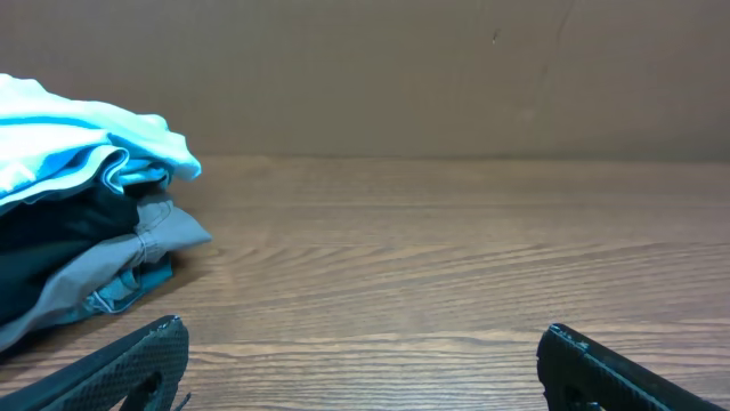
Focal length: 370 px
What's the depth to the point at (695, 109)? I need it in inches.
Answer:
25.7 in
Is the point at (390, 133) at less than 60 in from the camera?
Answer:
yes
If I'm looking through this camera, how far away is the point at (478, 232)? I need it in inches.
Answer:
17.7 in
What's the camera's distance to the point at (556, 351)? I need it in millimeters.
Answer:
88 mm
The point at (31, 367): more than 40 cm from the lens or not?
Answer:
no
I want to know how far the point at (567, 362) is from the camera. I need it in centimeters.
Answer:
8.2 cm
